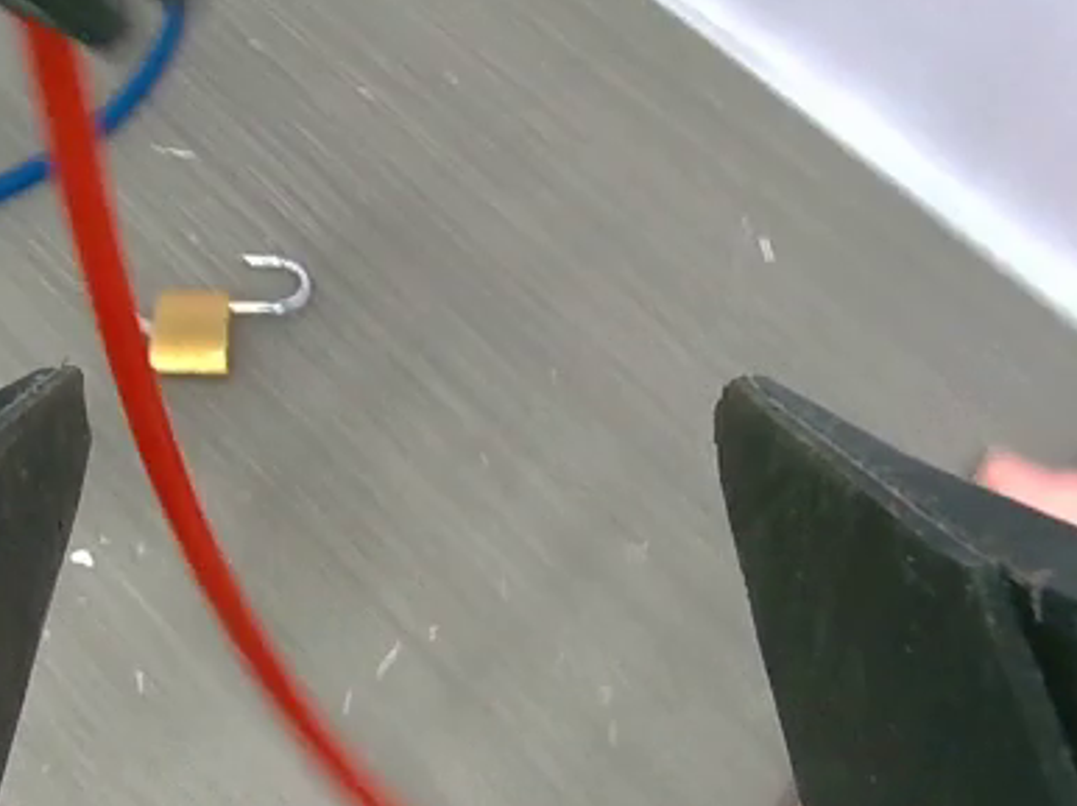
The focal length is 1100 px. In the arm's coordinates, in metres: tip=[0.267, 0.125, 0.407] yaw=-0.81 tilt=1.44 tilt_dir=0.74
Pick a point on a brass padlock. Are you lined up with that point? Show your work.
Brass padlock: pixel (191, 322)
Going straight down, the gripper lands at: (303, 780)
Offset right in the picture ~ -0.070 m
Offset up in the picture ~ 0.215 m
Picture right, in the arm's axes = (cos(yaw), sin(yaw)) = (cos(-0.81), sin(-0.81)) = (0.689, -0.724)
Picture up, in the arm's axes = (-sin(yaw), cos(yaw)) = (0.724, 0.689)
Move = offset right * picture right + offset up * picture up = -0.070 * (0.689, -0.724) + 0.215 * (0.724, 0.689) = (0.107, 0.199) m
Target = tip + move = (0.267, 0.125) + (0.107, 0.199) = (0.374, 0.324) m
Length of the move = sqrt(0.107**2 + 0.199**2) = 0.226 m
Lined up (within 0.02 m)? 0.226 >= 0.02, so no
